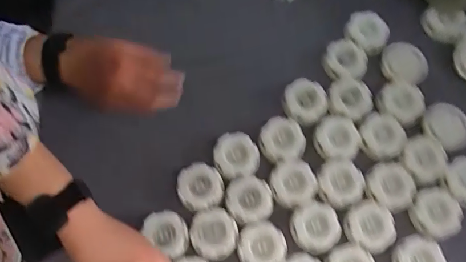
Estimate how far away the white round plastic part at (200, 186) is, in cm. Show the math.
Endpoints: (200, 162), (200, 210)
Actual size ~ 7.1 cm
Size in pixels = 210 - 162 = 48 px
Focal length ~ 420 px
Depth = focal length * actual size / size in pixels = 420 * 7.1 / 48 = 62.1 cm
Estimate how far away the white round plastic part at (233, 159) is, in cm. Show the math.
Endpoints: (234, 132), (233, 179)
Actual size ~ 7.3 cm
Size in pixels = sqrt((234 - 233)**2 + (179 - 132)**2) = 47 px
Depth = focal length * actual size / size in pixels = 420 * 7.3 / 47 = 65.2 cm
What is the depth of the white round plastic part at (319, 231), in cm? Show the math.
Endpoints: (315, 201), (315, 255)
Actual size ~ 7.9 cm
Size in pixels = 255 - 201 = 54 px
Depth = focal length * actual size / size in pixels = 420 * 7.9 / 54 = 61.4 cm
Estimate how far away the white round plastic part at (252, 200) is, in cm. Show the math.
Endpoints: (249, 176), (249, 223)
Actual size ~ 7.0 cm
Size in pixels = 223 - 176 = 47 px
Depth = focal length * actual size / size in pixels = 420 * 7.0 / 47 = 62.6 cm
